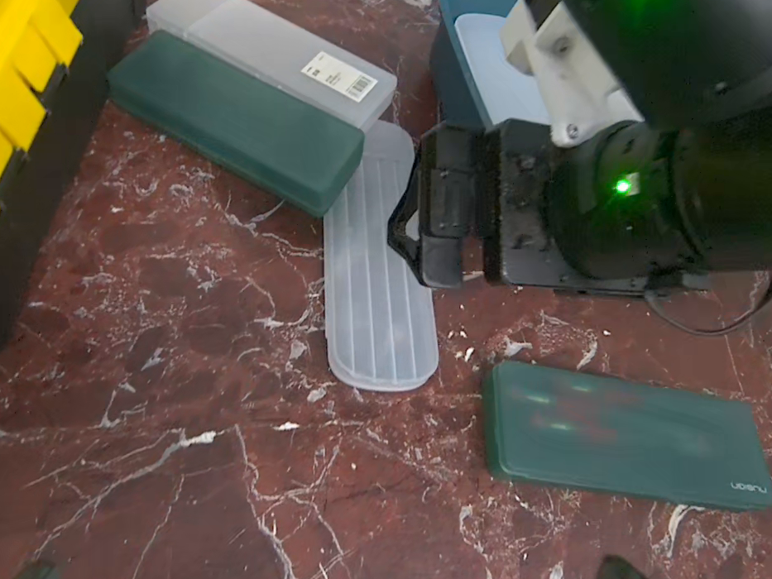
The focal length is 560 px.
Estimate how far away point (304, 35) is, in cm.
48.0
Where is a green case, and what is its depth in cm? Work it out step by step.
Location: (230, 115)
Endpoints: (123, 59), (347, 178)
Size in the image = √((347 − 123)² + (178 − 59)²) = 254 px
Physical size ≈ 19.9 cm
Distance = focal length × physical size ÷ size in the image = 560 × 19.9 ÷ 254 = 43.9 cm
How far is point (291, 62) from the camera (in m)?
0.459
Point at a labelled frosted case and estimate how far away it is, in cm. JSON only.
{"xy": [208, 15], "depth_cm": 47.8}
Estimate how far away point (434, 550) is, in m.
0.336
